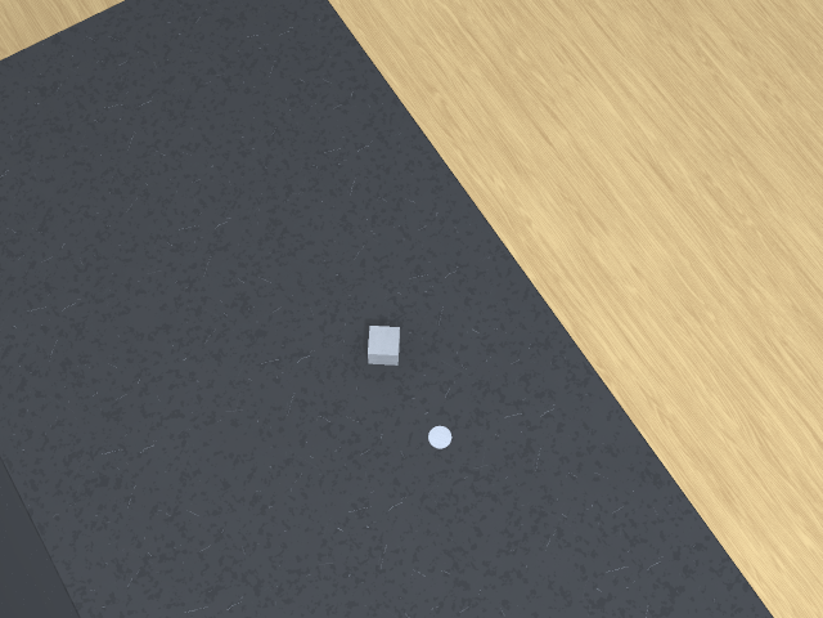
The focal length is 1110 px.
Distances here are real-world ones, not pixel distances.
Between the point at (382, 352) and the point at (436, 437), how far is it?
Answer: Approximately 10.6 cm.
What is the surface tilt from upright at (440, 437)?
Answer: Approximately 90 degrees.
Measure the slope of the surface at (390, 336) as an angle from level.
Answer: Approximately 0 degrees.
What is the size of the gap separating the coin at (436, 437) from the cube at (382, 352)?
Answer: Approximately 8.0 cm.
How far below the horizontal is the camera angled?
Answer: Approximately 68 degrees.
